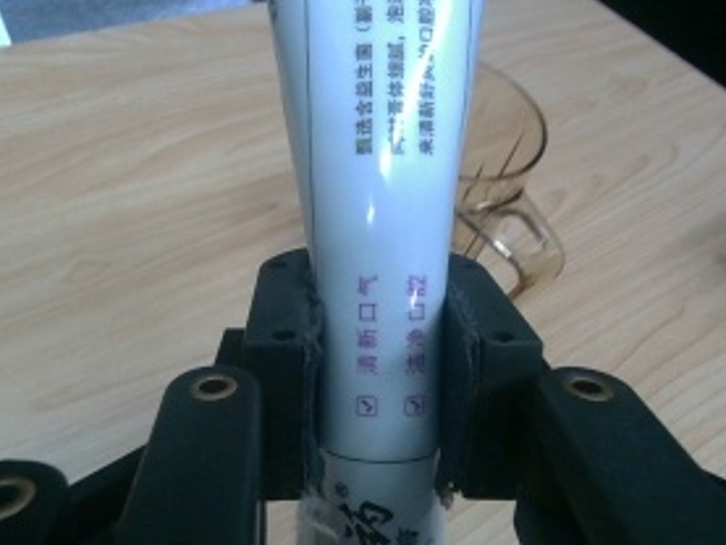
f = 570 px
The distance from the camera to the tube at 376,203 is 0.082 m.
The straight-line distance between the point at 331,313 and the tube at 376,203 is 0.018 m.
A string stretched from the point at 148,229 to the point at 307,310 would measure 0.219 m.
For the point at 591,74 versus the point at 331,313, the deeper object is the point at 591,74.
The segment joining the point at 591,74 and the point at 187,171 has a length of 0.326 m.
Between the point at 187,171 and the point at 454,111, the one lying at greater depth is the point at 187,171.
The distance between the camera and the point at 459,370 comes out to 0.083 m.
